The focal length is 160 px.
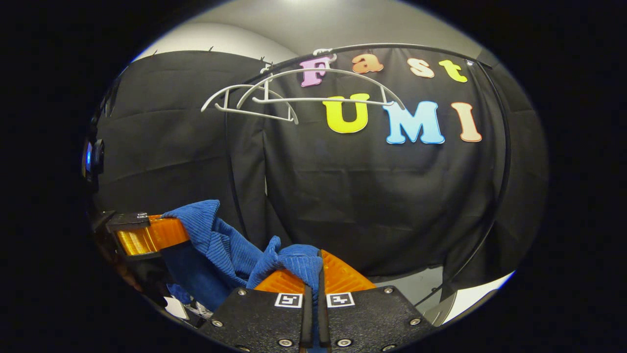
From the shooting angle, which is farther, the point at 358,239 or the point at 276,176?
the point at 276,176

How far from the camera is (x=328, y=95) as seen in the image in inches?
37.44

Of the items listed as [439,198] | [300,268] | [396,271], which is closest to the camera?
[300,268]

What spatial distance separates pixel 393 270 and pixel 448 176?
0.865 meters

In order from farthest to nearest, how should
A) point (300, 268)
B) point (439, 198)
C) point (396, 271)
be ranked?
point (396, 271), point (439, 198), point (300, 268)

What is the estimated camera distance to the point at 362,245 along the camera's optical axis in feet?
3.061

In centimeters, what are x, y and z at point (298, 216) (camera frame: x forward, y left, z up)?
(110.5, 11.6, -30.2)

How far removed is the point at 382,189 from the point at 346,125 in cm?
49.1

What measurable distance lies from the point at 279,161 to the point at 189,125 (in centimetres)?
71.8

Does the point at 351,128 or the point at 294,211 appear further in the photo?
the point at 294,211

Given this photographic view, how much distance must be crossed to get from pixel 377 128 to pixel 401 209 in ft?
1.846

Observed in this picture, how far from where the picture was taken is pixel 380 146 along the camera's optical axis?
32.82 inches

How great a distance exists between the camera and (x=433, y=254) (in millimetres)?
766

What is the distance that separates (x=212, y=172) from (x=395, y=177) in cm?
107.7

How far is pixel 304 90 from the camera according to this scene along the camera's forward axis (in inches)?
39.89

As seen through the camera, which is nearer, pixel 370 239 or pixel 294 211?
pixel 370 239

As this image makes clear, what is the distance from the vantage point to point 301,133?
1046mm

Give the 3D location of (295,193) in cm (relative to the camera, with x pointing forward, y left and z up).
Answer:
(109.5, 13.7, -11.0)

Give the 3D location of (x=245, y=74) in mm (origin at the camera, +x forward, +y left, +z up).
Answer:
(962, 598, 1040)

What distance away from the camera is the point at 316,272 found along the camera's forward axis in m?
0.095

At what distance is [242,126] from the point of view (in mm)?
982

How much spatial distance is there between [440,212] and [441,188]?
16.7cm

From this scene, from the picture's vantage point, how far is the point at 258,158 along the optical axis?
1098mm
